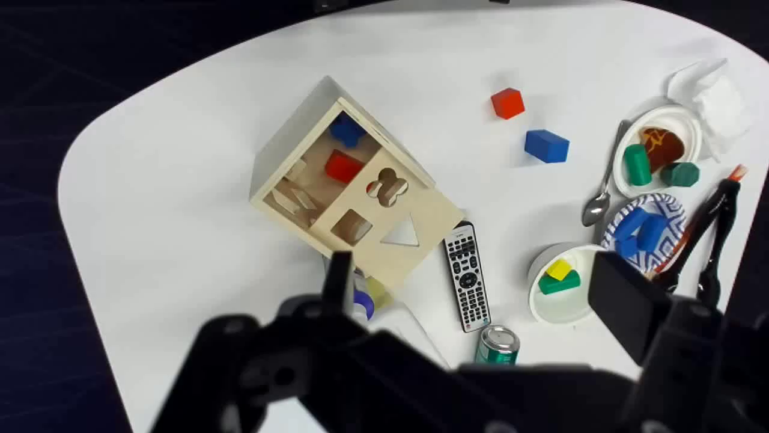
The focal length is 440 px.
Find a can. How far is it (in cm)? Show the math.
Position in the image: (498, 345)
Endpoints: (477, 342), (519, 347)
Apparent size = √((519 − 477)² + (347 − 342)²) = 42 px
Physical size ≈ 6.8 cm
Distance = focal length × physical size ÷ apparent size = 440 × 6.8 ÷ 42 = 71.2 cm
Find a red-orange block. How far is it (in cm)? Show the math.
Position in the image: (508, 104)
Endpoints: (494, 109), (522, 97)
Apparent size = √((522 − 494)² + (109 − 97)²) = 30 px
Physical size ≈ 3.8 cm
Distance = focal length × physical size ÷ apparent size = 440 × 3.8 ÷ 30 = 55.7 cm
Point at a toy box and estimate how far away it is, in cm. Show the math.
Position in the image: (355, 193)
Endpoints: (310, 244), (397, 142)
Apparent size = √((397 − 310)² + (244 − 142)²) = 134 px
Physical size ≈ 14.1 cm
Distance = focal length × physical size ÷ apparent size = 440 × 14.1 ÷ 134 = 46.3 cm
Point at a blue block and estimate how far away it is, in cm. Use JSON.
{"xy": [547, 146], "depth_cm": 57.9}
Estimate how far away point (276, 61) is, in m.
0.518
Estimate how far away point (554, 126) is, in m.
0.632
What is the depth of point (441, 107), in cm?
58.5
